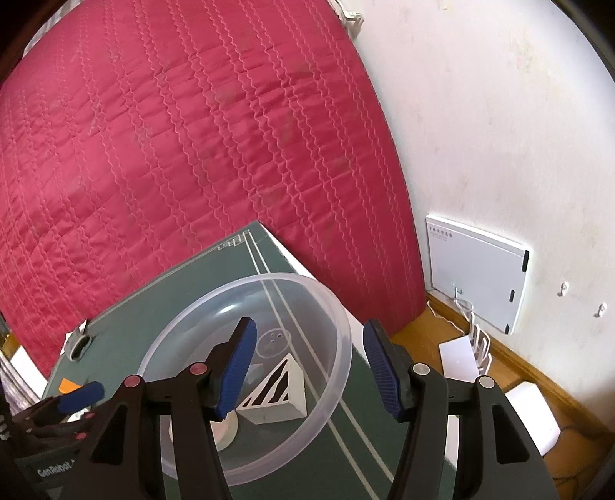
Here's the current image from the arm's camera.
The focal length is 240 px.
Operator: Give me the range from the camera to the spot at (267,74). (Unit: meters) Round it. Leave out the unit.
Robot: 0.48
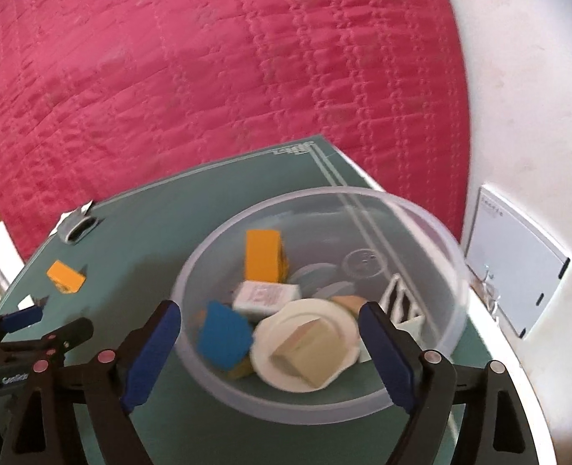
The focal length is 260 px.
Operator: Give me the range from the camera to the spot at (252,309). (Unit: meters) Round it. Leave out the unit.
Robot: 0.18
